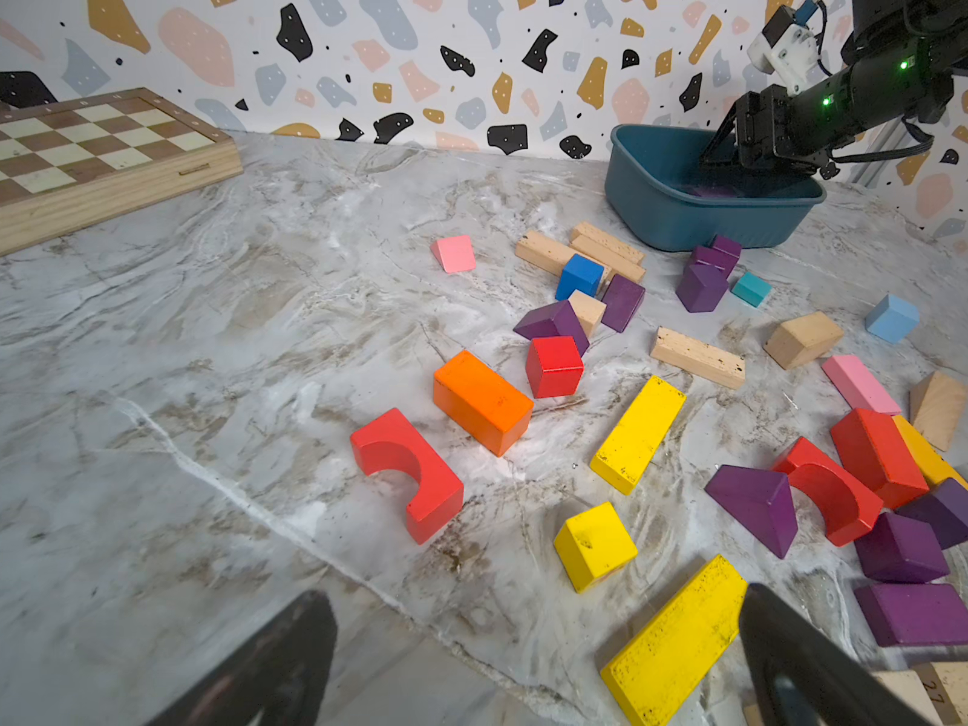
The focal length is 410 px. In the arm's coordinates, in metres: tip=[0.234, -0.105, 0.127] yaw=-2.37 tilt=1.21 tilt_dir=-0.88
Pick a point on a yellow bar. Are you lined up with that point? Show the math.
Yellow bar: pixel (673, 641)
Spot straight below the gripper: (486, 679)
Offset right in the image ≈ 0.084 m
Offset up in the image ≈ 0.013 m
Image right, in the arm's axes = (cos(yaw), sin(yaw)) = (cos(-2.37), sin(-2.37)) = (-0.717, -0.697)
Image up, in the arm's axes = (-sin(yaw), cos(yaw)) = (0.697, -0.717)
Move = offset right × image right + offset up × image up = 0.084 × (-0.717, -0.697) + 0.013 × (0.697, -0.717) = (-0.051, -0.068) m
Goal = tip + move = (0.234, -0.105) + (-0.051, -0.068) = (0.183, -0.173) m
Length of the move = √((-0.051)² + (-0.068)²) = 0.085 m
Lined up (within 0.02 m)? 0.085 ≥ 0.02, so no
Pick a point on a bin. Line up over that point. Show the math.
Bin: pixel (702, 209)
Spot straight below the gripper: (486, 679)
Offset right in the image ≈ 0.180 m
Offset up in the image ≈ 0.360 m
Image right, in the arm's axes = (cos(yaw), sin(yaw)) = (cos(-2.37), sin(-2.37)) = (-0.717, -0.697)
Image up, in the arm's axes = (-sin(yaw), cos(yaw)) = (0.697, -0.717)
Move = offset right × image right + offset up × image up = 0.180 × (-0.717, -0.697) + 0.360 × (0.697, -0.717) = (0.122, -0.384) m
Goal = tip + move = (0.234, -0.105) + (0.122, -0.384) = (0.356, -0.489) m
Length of the move = √(0.122² + (-0.384)²) = 0.403 m
Lined up to begin with (within 0.02 m)? 0.403 ≥ 0.02, so no
